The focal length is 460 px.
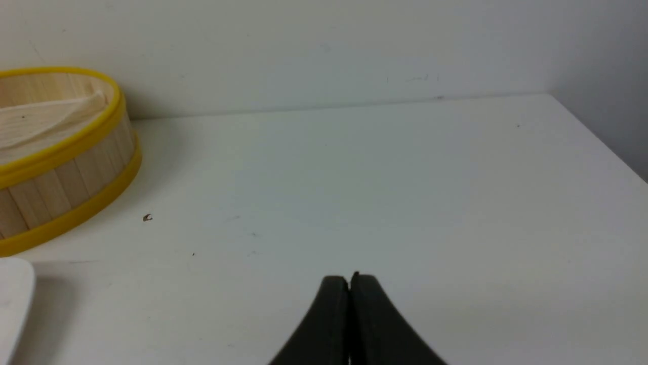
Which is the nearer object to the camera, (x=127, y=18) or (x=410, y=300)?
(x=410, y=300)

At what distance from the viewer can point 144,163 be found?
48.7 centimetres

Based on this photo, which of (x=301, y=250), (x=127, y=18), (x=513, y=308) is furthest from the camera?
(x=127, y=18)

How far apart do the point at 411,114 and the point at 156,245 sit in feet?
1.079

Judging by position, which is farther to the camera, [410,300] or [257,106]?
[257,106]

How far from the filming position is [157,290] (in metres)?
0.336

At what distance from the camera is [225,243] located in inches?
14.83

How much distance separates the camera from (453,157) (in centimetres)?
47.4

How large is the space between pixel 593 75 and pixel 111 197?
0.570 metres

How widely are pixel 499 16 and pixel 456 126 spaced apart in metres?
0.134

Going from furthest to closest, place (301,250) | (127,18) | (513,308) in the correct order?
(127,18) > (301,250) > (513,308)

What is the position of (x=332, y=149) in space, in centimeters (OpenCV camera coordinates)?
(-0.2, -4.5, 49.5)

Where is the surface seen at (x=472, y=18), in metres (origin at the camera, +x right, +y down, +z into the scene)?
(0.159, -0.197, 0.528)

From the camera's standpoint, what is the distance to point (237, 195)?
0.432 meters

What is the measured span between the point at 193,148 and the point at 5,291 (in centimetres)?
23.4

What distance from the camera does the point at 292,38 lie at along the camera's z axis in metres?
0.532

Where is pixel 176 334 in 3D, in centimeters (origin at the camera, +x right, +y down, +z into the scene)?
(-10.3, 9.4, 30.3)

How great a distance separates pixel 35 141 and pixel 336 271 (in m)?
0.352

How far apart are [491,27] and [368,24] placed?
14.3 centimetres

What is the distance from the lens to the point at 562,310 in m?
0.306

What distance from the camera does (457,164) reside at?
462 millimetres

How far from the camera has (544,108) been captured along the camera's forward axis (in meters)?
0.557

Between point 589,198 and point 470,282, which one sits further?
point 589,198
